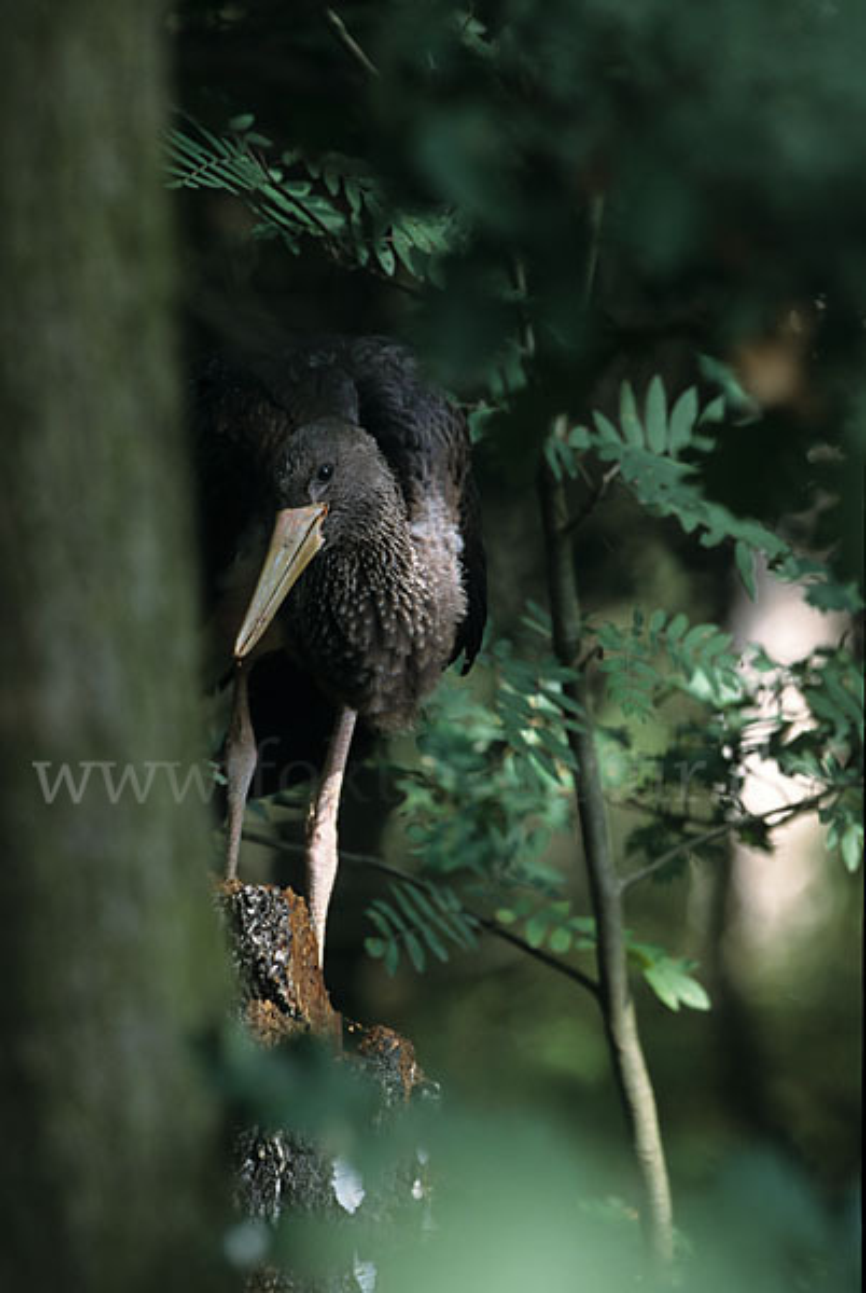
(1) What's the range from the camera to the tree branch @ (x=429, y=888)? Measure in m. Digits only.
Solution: 2.046
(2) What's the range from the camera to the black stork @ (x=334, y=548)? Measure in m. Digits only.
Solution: 1.993
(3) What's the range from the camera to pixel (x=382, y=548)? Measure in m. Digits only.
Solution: 1.986
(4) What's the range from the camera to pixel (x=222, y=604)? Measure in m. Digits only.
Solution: 1.952
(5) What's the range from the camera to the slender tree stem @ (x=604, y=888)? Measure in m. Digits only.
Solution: 2.102
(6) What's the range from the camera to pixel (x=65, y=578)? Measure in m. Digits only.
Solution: 1.028
